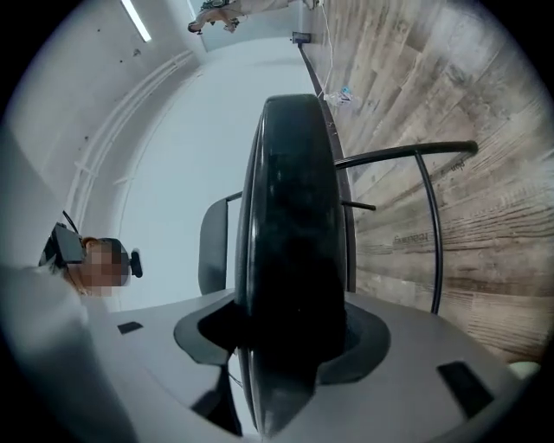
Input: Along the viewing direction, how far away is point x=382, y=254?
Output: about 44.8 cm
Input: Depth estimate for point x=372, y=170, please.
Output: about 49.4 cm
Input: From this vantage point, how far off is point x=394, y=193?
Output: about 38.2 cm
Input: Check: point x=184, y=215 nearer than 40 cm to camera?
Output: no
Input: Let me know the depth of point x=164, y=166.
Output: about 94.0 cm
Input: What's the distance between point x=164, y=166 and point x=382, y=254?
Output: about 169.2 cm
